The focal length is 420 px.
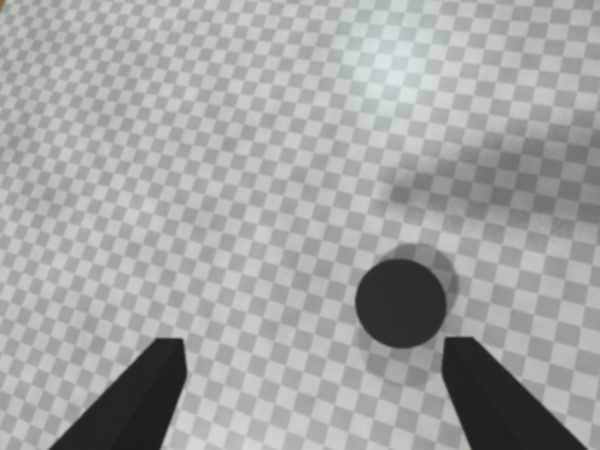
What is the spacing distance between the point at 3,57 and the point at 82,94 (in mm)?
111

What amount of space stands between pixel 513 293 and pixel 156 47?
32.9 centimetres

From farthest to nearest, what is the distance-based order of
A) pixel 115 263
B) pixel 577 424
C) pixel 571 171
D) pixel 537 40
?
pixel 115 263, pixel 537 40, pixel 571 171, pixel 577 424

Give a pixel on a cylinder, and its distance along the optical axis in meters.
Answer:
(400,303), 0.234 meters

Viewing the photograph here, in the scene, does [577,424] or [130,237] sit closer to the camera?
[577,424]

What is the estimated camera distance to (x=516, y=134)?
26.3 cm

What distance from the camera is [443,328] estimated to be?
24.5 centimetres

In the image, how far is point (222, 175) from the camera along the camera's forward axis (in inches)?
12.06

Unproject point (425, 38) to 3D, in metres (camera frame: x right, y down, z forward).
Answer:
(0.089, -0.132, 0.295)

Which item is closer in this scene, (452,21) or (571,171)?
(571,171)

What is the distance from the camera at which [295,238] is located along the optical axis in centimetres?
28.1

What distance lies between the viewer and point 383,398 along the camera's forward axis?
0.797ft

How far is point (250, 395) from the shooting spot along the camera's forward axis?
0.26 m

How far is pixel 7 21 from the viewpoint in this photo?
40.7 cm

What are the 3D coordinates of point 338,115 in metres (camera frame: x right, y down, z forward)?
(0.027, -0.078, 0.296)

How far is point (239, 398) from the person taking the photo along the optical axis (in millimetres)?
263

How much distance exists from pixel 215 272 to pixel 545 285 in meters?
0.20

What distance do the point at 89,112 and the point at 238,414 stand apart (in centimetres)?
27.1
